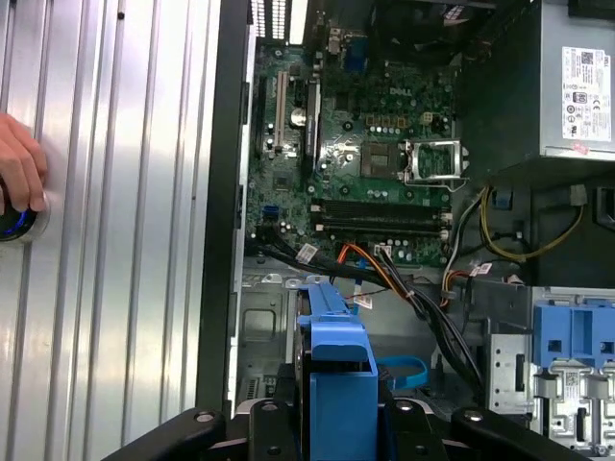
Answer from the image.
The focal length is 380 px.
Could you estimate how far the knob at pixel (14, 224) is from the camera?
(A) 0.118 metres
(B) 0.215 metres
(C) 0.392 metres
(C) 0.392 metres
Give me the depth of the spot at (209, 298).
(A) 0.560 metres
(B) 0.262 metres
(B) 0.262 metres
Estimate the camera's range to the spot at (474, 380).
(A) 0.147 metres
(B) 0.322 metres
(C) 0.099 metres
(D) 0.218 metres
(B) 0.322 metres
